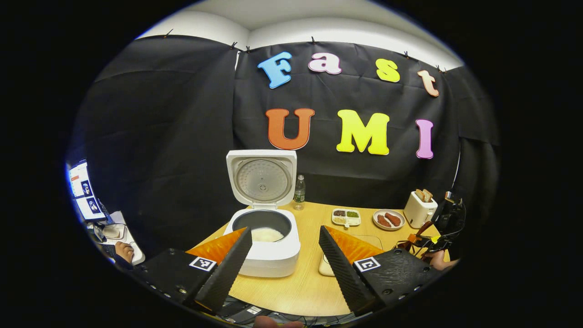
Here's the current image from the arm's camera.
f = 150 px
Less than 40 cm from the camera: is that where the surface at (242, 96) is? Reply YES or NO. NO
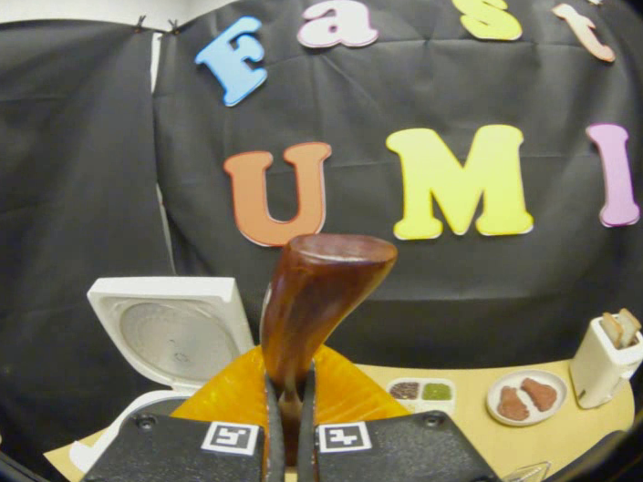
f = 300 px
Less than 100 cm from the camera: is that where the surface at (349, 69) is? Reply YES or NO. YES
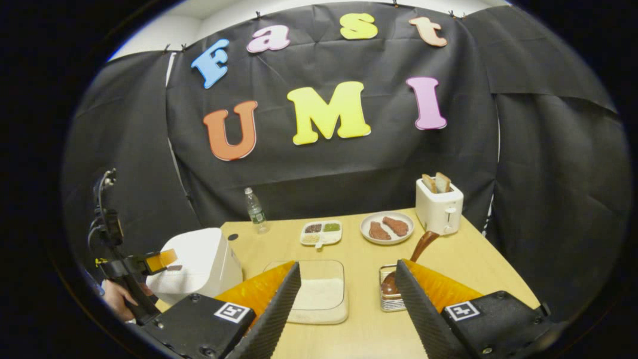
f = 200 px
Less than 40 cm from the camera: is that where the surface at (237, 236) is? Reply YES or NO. NO
